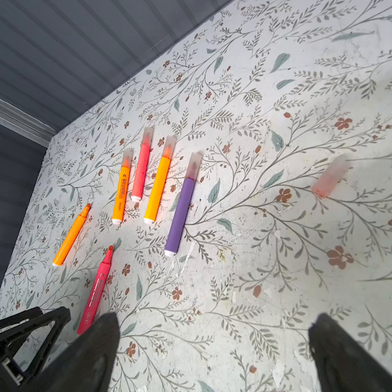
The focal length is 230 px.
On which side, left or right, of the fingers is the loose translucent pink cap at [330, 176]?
right

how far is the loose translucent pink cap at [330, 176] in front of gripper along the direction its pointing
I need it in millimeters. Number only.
145

